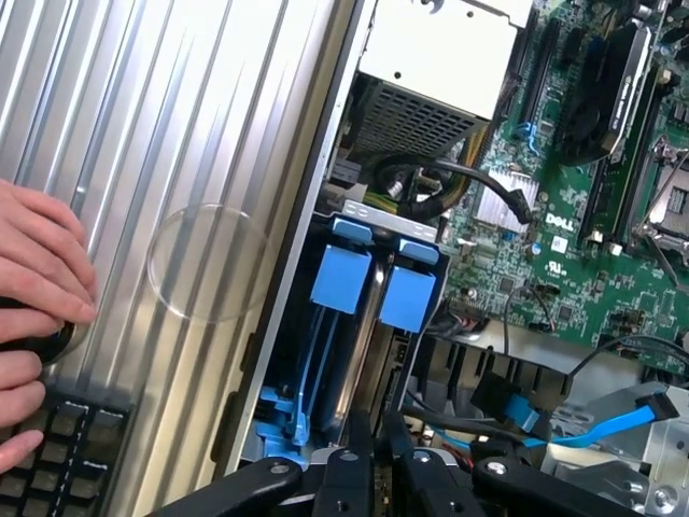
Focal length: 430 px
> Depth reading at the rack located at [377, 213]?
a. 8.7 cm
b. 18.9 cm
b. 18.9 cm
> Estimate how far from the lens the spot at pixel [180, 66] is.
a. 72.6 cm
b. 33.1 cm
b. 33.1 cm
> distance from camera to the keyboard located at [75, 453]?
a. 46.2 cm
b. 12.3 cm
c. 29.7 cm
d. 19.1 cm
c. 29.7 cm
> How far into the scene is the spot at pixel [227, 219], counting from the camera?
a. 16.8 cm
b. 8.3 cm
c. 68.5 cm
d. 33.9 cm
d. 33.9 cm
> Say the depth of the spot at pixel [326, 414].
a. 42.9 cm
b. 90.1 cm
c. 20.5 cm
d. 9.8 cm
c. 20.5 cm
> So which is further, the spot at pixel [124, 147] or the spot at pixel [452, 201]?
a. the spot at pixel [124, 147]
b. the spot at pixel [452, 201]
a. the spot at pixel [124, 147]
